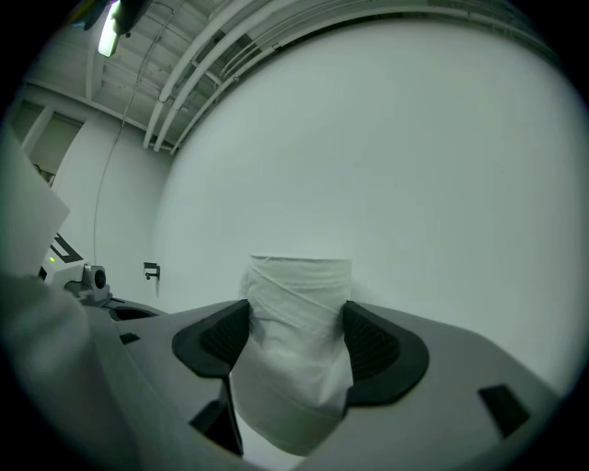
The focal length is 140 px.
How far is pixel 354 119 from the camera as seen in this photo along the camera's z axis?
7.15 inches

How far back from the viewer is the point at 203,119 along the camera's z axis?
101.7 cm

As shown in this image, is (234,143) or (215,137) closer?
(234,143)

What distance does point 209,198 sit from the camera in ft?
1.263

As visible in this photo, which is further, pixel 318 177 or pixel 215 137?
pixel 215 137

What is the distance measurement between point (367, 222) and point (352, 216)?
0.066 ft

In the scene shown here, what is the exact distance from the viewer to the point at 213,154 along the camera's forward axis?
18.37 inches

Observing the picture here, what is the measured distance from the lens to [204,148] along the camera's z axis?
582 millimetres

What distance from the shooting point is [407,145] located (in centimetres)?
13.6

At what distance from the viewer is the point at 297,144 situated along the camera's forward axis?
0.232 meters

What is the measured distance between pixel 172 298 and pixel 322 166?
0.762 metres

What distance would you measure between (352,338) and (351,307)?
20 mm

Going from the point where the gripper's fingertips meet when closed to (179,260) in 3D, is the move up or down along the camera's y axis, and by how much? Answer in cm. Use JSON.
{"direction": "down", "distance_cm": 5.7}

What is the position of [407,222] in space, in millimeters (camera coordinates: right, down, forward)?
(123, -13, 129)

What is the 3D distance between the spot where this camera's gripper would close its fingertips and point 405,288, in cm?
12.4

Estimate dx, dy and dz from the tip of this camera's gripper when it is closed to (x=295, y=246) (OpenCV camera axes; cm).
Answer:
(0.8, -3.4, 8.9)

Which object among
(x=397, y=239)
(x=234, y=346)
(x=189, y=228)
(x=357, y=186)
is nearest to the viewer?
(x=234, y=346)

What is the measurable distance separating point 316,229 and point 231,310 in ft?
0.462

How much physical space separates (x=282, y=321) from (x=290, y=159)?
9.66 inches

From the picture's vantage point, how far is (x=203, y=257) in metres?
0.337

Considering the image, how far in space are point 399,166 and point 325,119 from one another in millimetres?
167

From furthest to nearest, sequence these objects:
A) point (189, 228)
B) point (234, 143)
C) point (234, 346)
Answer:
point (189, 228) → point (234, 143) → point (234, 346)

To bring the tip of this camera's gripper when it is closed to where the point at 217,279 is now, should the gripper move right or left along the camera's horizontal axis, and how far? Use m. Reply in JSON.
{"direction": "left", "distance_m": 0.171}

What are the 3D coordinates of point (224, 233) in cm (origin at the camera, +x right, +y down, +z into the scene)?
(-16.4, -0.1, 29.9)

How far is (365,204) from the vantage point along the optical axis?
15.6cm

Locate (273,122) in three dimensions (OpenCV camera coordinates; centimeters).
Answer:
(-5.4, -27.9, 29.3)

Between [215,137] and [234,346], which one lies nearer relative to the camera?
[234,346]
